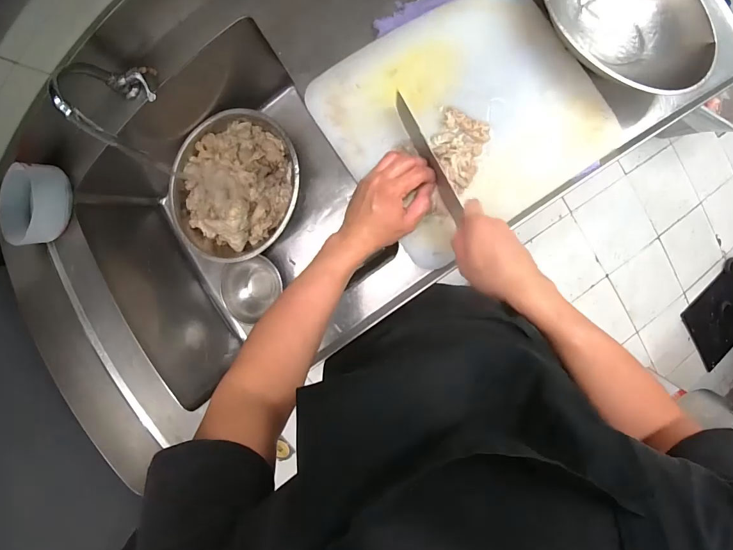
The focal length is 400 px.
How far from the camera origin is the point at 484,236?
42.5 centimetres

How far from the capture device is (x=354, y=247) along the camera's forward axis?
48.8 centimetres

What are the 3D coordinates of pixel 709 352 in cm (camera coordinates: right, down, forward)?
(159.5, 37.8, 131.3)

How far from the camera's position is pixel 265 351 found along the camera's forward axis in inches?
15.64

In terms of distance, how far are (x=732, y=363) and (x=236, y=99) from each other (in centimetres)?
237.5

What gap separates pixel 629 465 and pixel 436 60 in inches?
21.89

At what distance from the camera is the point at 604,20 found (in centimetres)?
48.2

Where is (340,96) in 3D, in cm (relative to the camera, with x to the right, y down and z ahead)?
(-5.0, -25.8, 53.9)

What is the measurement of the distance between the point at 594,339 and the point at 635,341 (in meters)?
1.36

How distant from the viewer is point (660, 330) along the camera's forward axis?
1.33 meters

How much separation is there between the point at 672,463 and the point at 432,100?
52.9 cm

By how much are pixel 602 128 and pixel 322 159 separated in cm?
63.9

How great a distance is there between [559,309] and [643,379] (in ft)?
0.40

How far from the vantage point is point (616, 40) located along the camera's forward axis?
490 millimetres

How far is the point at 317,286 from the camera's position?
461mm

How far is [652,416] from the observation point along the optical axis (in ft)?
0.96

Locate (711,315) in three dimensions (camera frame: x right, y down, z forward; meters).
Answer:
(1.580, 0.191, 1.306)

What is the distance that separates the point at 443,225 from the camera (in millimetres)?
544
